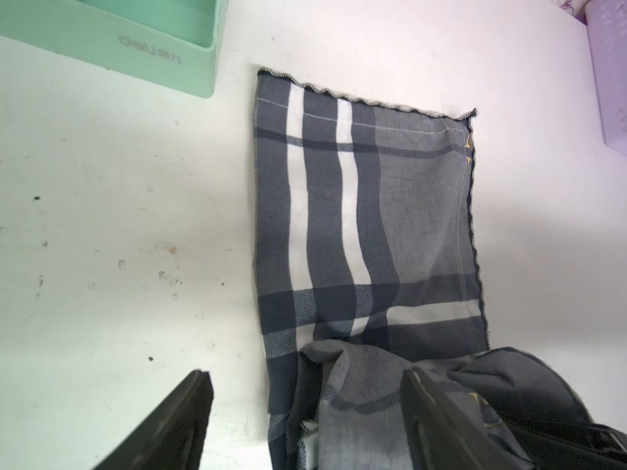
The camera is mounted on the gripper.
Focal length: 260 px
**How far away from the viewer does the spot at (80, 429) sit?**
13.4 cm

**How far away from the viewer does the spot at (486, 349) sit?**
24.3 cm

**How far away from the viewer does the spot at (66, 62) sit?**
15.3 cm

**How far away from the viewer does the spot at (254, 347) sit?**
17.0 cm

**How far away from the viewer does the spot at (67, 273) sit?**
14.1 cm

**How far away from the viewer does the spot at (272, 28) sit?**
20.9 cm

